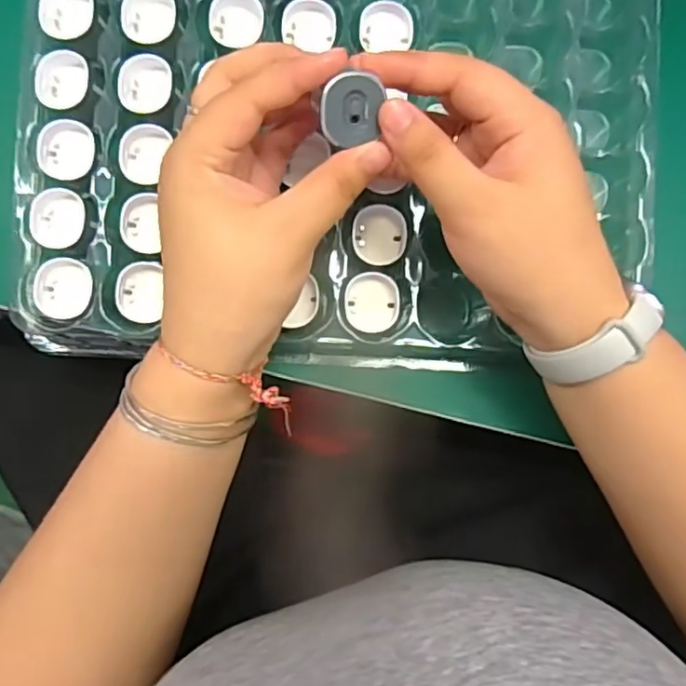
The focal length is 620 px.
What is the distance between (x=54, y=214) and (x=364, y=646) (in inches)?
10.13

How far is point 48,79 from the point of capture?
0.323m

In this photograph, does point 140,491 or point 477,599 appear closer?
point 477,599

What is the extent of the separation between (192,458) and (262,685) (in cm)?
10.2

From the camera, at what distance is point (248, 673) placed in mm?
244

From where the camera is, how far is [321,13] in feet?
1.071

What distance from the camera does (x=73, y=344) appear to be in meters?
0.350

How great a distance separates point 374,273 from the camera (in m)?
0.317

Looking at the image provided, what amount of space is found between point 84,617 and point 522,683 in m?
0.185

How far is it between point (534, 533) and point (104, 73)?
0.370m

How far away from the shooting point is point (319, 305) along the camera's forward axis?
315 mm

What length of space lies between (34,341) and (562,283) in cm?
27.8

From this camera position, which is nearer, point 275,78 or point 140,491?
point 275,78

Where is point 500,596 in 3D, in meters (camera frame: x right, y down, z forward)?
(0.063, 0.100, 0.244)

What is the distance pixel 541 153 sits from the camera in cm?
23.7

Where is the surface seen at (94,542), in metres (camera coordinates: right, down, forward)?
(-0.110, 0.088, 0.279)

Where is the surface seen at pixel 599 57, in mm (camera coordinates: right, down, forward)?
(152, -169, 357)

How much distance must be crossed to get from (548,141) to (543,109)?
0.013 metres

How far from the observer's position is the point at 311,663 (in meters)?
0.239

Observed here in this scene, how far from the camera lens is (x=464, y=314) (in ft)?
1.151
